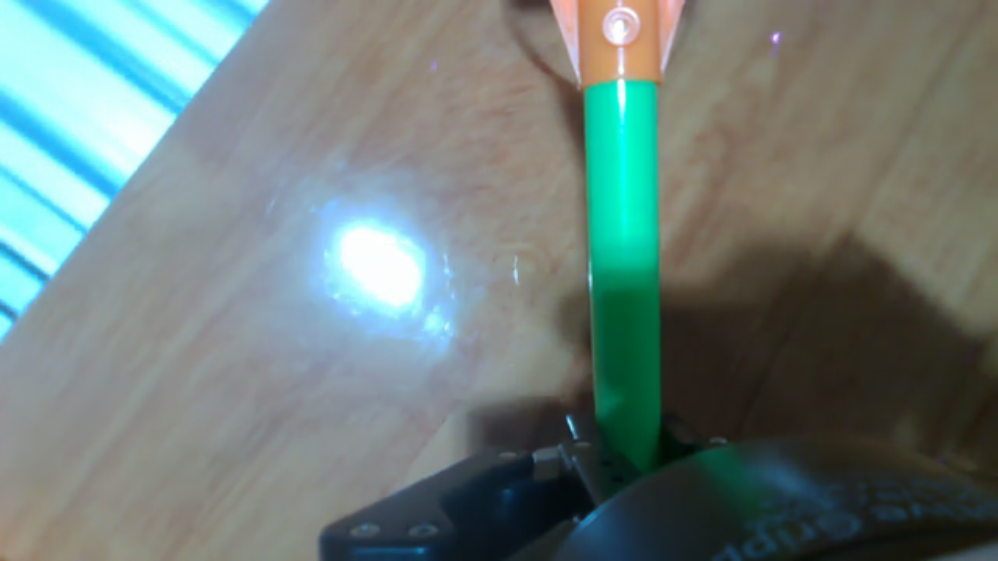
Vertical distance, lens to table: 30.3 cm.
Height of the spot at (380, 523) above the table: 19.1 cm.
